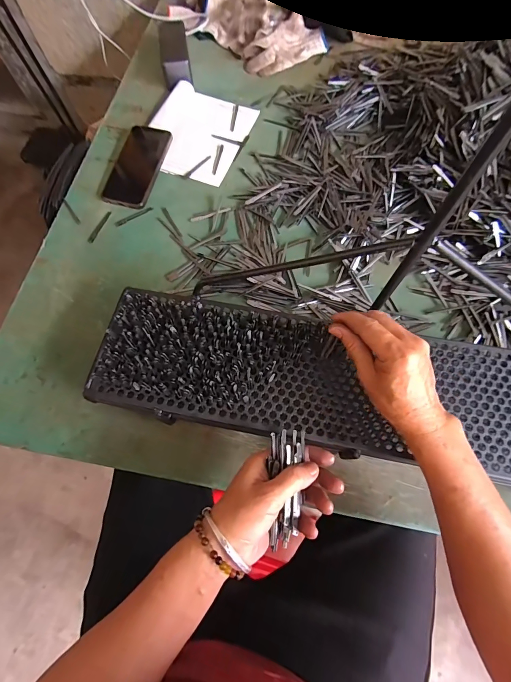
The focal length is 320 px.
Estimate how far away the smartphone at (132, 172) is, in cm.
55.6
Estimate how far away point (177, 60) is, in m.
0.61
